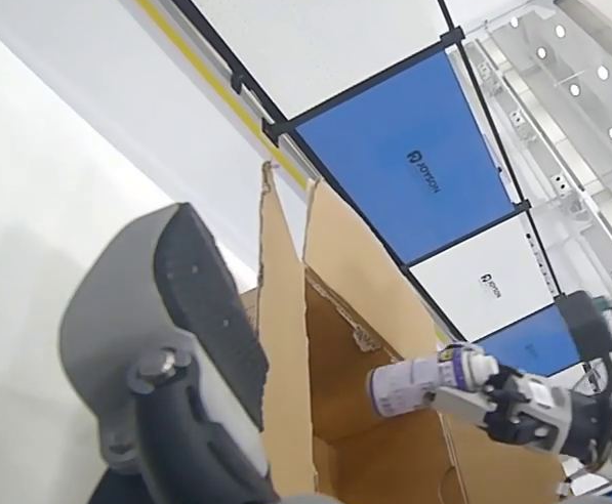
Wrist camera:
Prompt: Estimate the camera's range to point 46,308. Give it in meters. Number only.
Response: 0.4

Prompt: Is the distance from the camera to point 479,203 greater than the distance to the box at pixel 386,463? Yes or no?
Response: Yes.

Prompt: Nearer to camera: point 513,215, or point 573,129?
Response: point 513,215

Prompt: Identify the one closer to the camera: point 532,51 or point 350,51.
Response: point 350,51

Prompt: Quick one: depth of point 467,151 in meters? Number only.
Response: 2.9

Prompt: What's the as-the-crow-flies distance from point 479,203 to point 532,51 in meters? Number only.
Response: 5.6

